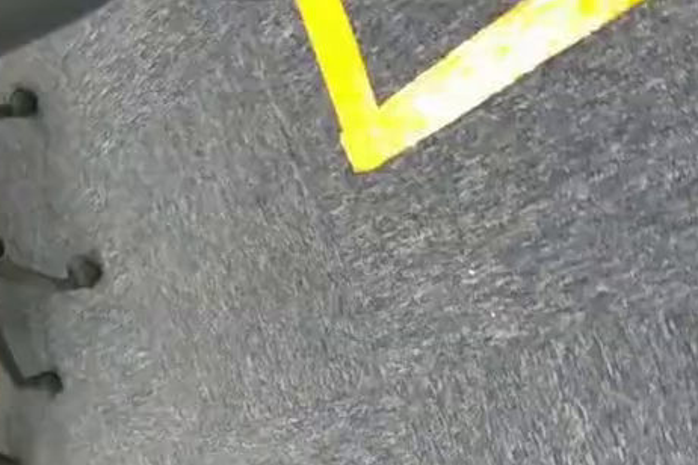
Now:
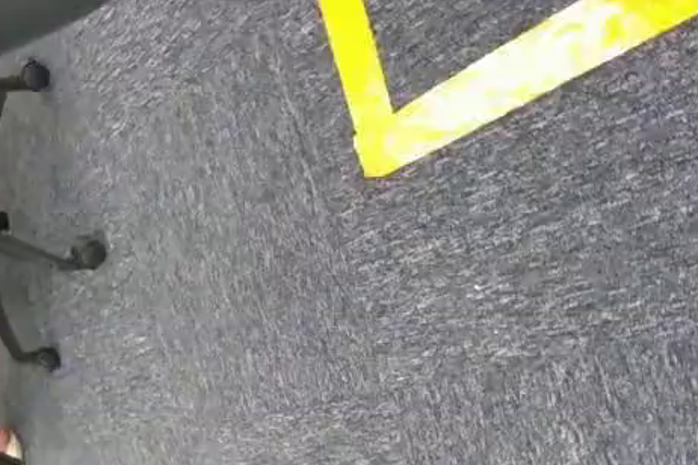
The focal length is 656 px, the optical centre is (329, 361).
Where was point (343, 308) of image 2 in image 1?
[340, 305]
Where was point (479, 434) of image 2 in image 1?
[484, 419]
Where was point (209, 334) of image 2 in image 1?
[208, 343]
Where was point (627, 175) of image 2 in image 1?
[612, 147]
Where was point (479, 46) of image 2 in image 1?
[458, 33]
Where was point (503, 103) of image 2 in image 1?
[485, 87]
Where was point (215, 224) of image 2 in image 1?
[208, 232]
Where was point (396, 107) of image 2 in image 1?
[380, 101]
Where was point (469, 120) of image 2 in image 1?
[452, 107]
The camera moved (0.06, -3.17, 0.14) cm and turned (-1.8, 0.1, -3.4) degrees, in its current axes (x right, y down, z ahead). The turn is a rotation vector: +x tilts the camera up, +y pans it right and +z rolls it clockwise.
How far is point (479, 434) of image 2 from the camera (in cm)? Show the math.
Match in image 1: (484, 419)
Lens distortion: small
With the camera's turn undone = (484, 419) rotated by (1.8, -0.1, 3.4) degrees = (479, 407)
Shift in y = 407 - 434 = -27 px
Pixels from centre = 407 - 361 = 46 px
Depth = (focal length × move down - pixels from centre × move ahead) / shift = (656 × (-3.17) - 46 × 0.14) / (-27) = (-2079.52 - 6.44) / (-27) = -2085.96 / (-27) = 77.3 cm
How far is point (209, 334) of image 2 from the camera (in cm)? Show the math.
Match in image 1: (208, 343)
Lens distortion: small
With the camera's turn undone = (208, 343) rotated by (1.8, -0.1, 3.4) degrees = (209, 315)
Shift in y = 315 - 334 = -19 px
Pixels from centre = 315 - 361 = -46 px
Depth = (focal length × move down - pixels from centre × move ahead) / shift = (656 × (-3.17) - (-46) × 0.14) / (-19) = (-2079.52 - (-6.44)) / (-19) = -2073.08 / (-19) = 109.1 cm
